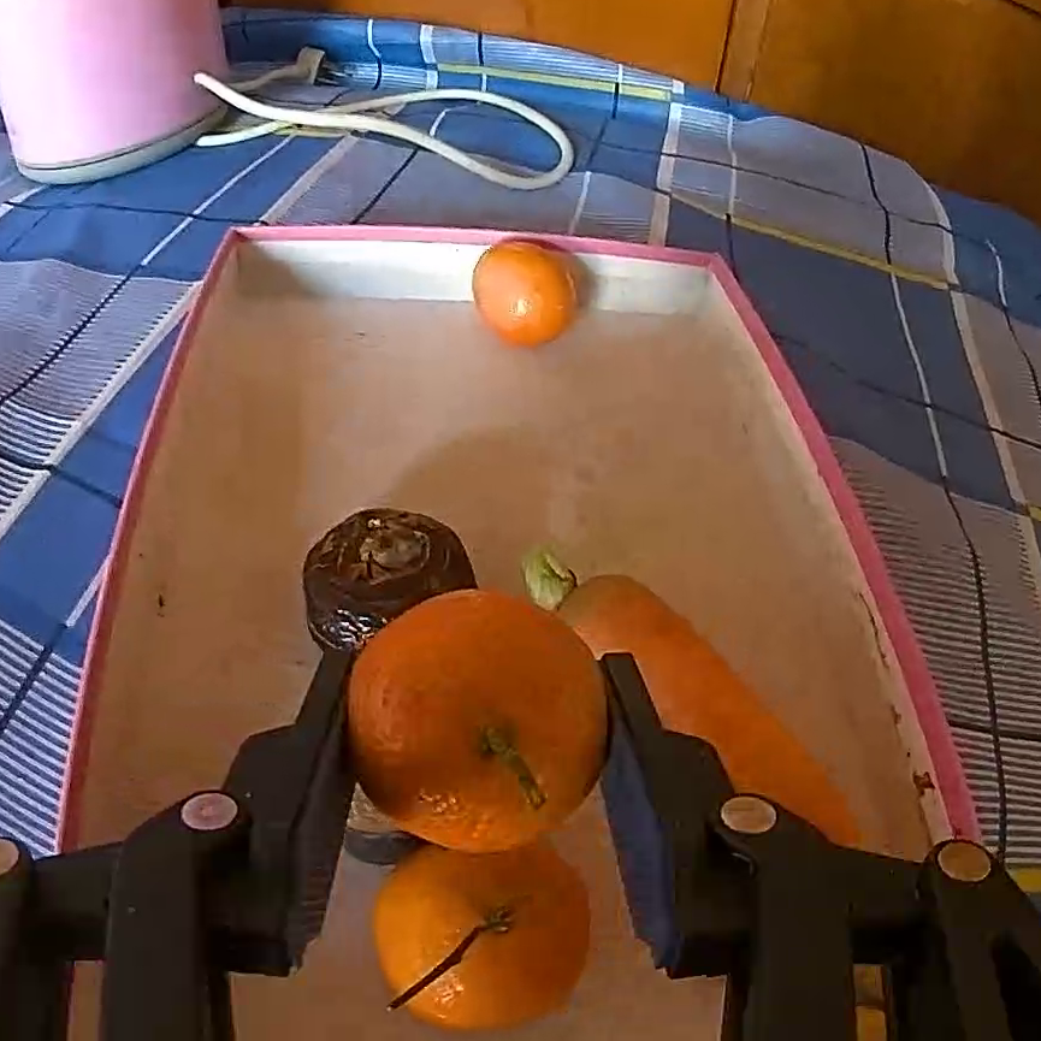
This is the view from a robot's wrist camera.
A crop window starts centred on the image; to bring it closer to the carrot, should it slide left or right?
[A] right [B] left
Answer:
A
To put the pink-rimmed tray at pixel (145, 480) dead centre, is aiming the camera a bit more to the left the correct fix?
[A] no [B] yes
Answer:
B
Suppose a depth sensor read the carrot as exactly as far away as the small orange at pixel (525, 291), and the reading for the small orange at pixel (525, 291) was accurate. Was the reading for the carrot too high or too low?
[A] too high [B] too low
Answer:
A
Would moving the small orange at pixel (525, 291) rightward in the camera view bring it horizontally closer to the carrot?
[A] yes [B] no
Answer:
A
Does reaching the small orange at pixel (525, 291) with the camera take a longer move than reaching the carrot?
[A] no [B] yes
Answer:
B
If a level laser beam moves upward across the image from its bottom, which of the carrot or the small orange at pixel (525, 291) does it cross first?
[A] the carrot [B] the small orange
Answer:
A
